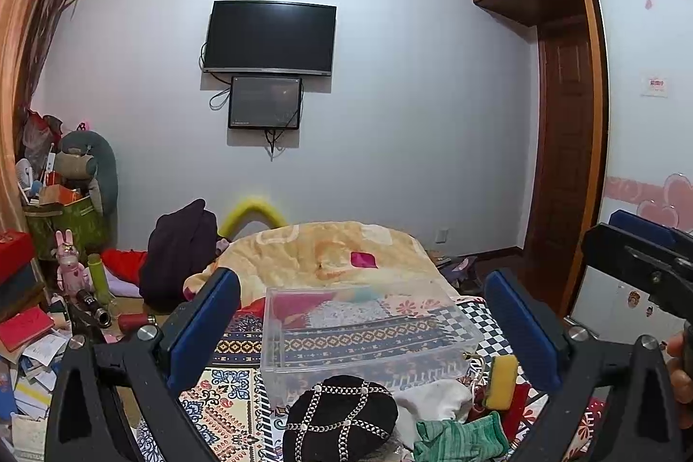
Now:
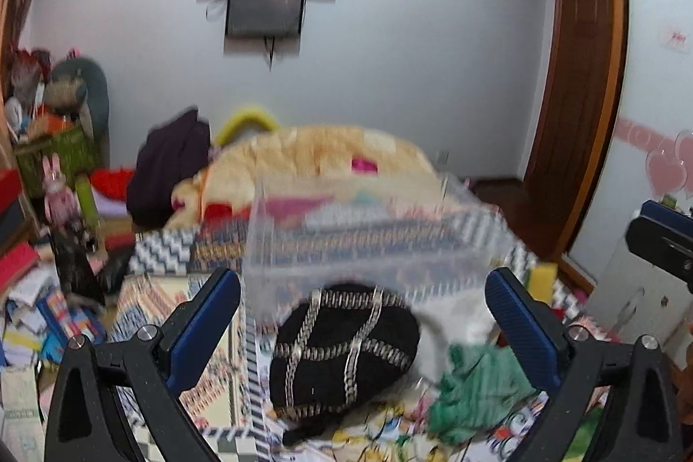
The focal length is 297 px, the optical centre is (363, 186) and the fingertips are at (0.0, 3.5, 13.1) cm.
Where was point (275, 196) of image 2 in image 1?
[283, 303]
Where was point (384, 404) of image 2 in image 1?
out of view
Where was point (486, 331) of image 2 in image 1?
[455, 409]
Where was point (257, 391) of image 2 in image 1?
[273, 456]
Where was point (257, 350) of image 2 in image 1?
[272, 426]
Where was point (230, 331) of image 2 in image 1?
[248, 410]
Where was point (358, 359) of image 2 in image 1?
[349, 432]
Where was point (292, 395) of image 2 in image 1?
[300, 457]
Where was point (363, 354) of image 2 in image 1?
[353, 428]
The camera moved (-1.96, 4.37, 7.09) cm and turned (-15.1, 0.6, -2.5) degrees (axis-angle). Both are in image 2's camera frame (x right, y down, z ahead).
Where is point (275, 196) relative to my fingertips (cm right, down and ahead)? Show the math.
Same point in image 1: (283, 303)
Lens distortion: too large to triangulate
Estimated depth ≈ 35.4 cm
Right of the camera ≈ -10.9 cm
Down from the camera ≈ 1.3 cm
Offset = (right, down, depth) - fingertips = (-10.9, 1.3, 35.4) - (0.0, 3.5, 13.1) = (-10.9, -2.2, 22.3) cm
Between the fingers? no
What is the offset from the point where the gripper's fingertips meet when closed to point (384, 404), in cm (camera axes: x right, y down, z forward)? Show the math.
Same point in image 1: out of view, so can't triangulate
Estimated depth ≈ 17.4 cm
Right of the camera ≈ 1.5 cm
Down from the camera ≈ 16.1 cm
Offset = (right, down, depth) - fingertips = (1.5, 16.1, 17.4) - (0.0, 3.5, 13.1) = (1.5, 12.6, 4.3) cm
Between the fingers? no
